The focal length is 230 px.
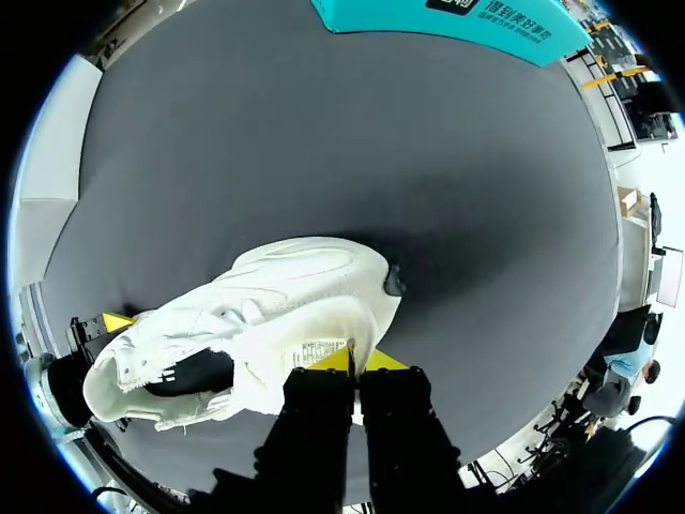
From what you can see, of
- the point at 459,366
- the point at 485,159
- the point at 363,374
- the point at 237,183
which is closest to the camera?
the point at 363,374

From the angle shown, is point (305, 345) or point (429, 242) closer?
point (305, 345)

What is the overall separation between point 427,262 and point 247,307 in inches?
5.65

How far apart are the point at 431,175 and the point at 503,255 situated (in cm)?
11.3

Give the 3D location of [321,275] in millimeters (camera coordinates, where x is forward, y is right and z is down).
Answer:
(118, -20, 6)

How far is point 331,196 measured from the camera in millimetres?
167

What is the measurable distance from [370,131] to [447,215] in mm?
98

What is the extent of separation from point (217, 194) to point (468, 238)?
22.2cm

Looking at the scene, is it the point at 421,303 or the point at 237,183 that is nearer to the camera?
the point at 237,183

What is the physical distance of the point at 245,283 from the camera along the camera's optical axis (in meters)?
0.122

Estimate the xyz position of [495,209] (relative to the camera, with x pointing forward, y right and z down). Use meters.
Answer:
(0.191, 0.136, -0.054)

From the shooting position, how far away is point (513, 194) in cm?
19.3

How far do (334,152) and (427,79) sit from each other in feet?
0.432

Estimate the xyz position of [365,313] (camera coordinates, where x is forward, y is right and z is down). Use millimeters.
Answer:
(108, 3, 24)

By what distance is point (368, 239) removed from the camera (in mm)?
176

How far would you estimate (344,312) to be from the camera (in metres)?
0.108

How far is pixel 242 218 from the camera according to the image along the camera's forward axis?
0.521 feet

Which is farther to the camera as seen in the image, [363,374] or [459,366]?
[459,366]

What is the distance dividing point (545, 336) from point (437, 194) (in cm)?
27.5

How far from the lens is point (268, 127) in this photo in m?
0.151

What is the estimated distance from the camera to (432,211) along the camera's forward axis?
18.1 centimetres

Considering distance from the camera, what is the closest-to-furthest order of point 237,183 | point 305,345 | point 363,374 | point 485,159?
point 363,374
point 305,345
point 237,183
point 485,159

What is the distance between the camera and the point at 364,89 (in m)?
0.157
